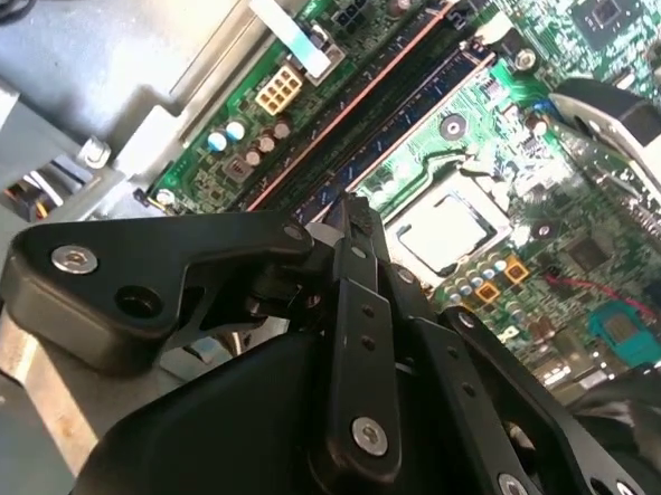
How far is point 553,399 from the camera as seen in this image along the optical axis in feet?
0.324

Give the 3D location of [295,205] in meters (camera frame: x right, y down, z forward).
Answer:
(-0.016, -0.020, 0.208)

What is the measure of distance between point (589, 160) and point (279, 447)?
6.53 inches

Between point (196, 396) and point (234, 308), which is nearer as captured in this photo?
point (196, 396)

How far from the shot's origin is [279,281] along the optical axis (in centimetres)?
10.9

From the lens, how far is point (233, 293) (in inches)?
4.13

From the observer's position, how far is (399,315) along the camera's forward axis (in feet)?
0.346

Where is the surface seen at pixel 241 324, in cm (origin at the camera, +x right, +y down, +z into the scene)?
(-2.1, 1.8, 10.4)

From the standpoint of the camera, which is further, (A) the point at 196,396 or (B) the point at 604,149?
(B) the point at 604,149

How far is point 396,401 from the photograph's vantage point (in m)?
0.072

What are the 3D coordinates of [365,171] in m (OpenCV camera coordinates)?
(0.013, -0.029, 0.169)

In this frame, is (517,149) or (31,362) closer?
(31,362)

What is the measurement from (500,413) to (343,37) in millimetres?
147

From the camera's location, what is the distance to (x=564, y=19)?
0.173m

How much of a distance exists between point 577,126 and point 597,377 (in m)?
0.139

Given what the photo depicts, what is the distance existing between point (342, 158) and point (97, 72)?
0.119 m

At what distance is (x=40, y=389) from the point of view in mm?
67

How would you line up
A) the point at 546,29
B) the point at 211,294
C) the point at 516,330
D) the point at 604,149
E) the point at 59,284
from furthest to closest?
the point at 516,330 > the point at 546,29 > the point at 604,149 > the point at 211,294 > the point at 59,284

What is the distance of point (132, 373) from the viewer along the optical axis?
0.069 meters

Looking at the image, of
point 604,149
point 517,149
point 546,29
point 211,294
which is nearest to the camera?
point 211,294

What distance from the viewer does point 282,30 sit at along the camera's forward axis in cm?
16.1

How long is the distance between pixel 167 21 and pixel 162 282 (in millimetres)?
161

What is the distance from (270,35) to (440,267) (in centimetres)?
13.8
